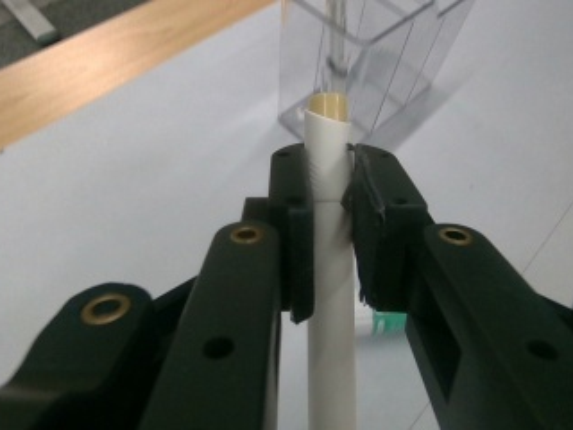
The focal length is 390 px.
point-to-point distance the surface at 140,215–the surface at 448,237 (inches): 8
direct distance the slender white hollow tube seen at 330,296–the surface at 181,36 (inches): 13
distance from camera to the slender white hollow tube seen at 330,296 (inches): 4
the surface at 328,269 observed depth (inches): 4
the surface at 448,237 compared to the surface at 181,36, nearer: surface at 448,237
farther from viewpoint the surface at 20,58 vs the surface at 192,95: surface at 20,58
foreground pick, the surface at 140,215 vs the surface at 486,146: surface at 140,215
